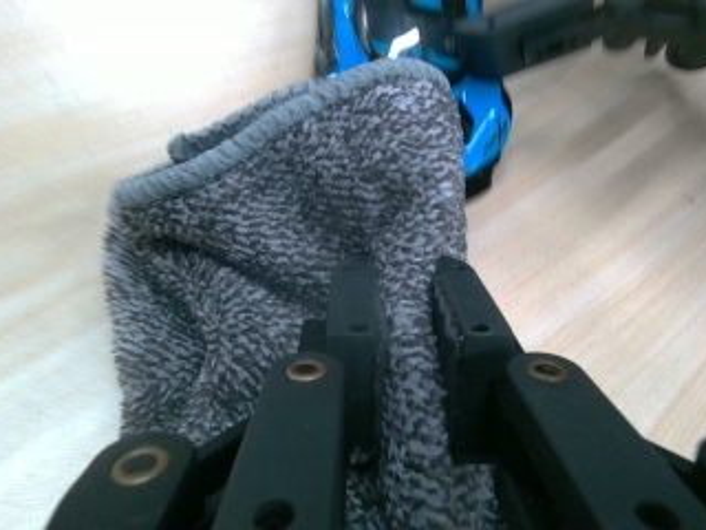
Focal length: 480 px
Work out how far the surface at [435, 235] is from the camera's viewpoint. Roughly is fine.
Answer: ~9cm.
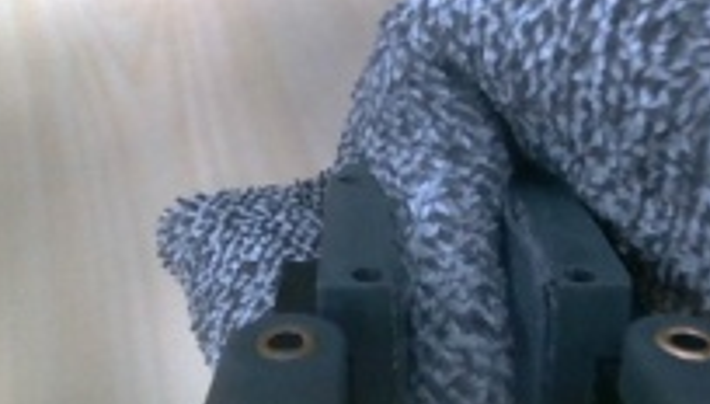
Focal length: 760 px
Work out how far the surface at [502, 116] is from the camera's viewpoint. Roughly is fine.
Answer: ~10cm.
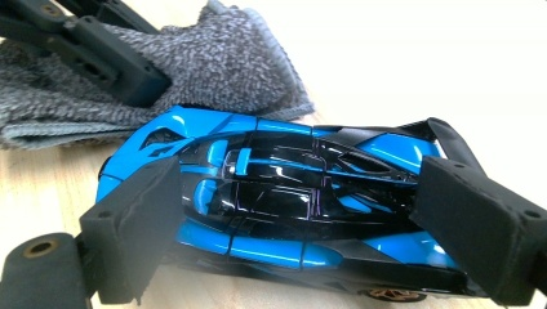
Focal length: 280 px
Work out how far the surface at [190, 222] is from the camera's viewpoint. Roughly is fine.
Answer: ~9cm.
